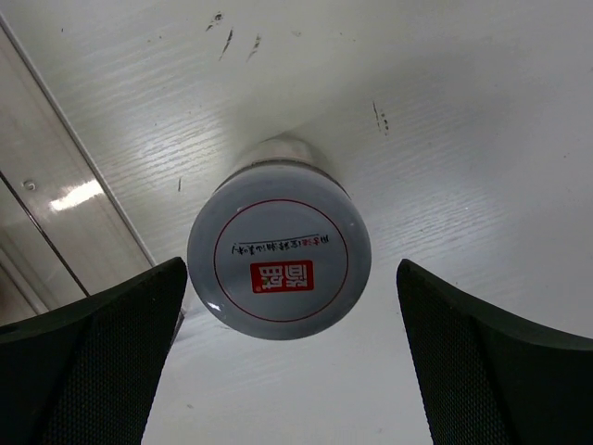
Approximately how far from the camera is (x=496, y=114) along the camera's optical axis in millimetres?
197

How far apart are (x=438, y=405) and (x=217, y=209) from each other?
86 millimetres

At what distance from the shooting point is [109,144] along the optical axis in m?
0.20

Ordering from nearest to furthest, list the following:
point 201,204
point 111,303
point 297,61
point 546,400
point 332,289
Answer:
point 546,400 < point 111,303 < point 332,289 < point 297,61 < point 201,204

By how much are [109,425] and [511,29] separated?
235mm

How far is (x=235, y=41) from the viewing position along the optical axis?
7.19 inches

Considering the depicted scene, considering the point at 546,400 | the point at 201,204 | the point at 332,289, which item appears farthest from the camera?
the point at 201,204

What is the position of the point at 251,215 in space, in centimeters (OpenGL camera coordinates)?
(-1.6, 0.1, -11.3)

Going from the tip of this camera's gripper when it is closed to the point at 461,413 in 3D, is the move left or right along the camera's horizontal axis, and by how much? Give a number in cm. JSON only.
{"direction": "right", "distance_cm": 4.4}

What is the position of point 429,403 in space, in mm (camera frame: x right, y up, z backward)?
(38, -56, -110)

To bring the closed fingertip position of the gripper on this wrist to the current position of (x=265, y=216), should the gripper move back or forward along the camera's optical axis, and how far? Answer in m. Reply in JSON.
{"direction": "back", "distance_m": 0.037}

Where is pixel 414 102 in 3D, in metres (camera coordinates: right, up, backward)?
(0.059, 0.063, -0.194)

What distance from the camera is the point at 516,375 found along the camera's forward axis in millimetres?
64

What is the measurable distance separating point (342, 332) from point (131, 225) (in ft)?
0.48

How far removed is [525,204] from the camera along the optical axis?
8.41 inches

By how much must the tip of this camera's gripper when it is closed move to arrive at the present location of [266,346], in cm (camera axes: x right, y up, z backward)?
(-2.0, -6.5, -9.2)

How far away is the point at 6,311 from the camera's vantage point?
0.746 ft

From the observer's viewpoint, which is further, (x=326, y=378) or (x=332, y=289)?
(x=326, y=378)

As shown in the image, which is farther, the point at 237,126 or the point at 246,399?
the point at 246,399

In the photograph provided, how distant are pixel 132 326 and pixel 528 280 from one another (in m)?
0.23

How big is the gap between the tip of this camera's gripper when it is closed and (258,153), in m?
0.07

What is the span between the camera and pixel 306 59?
7.33 inches

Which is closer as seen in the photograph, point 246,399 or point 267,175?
point 267,175

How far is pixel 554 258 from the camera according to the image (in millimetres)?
226

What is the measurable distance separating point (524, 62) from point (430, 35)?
0.174ft

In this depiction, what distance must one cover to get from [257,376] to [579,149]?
244 mm

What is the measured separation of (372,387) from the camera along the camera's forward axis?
0.836 ft
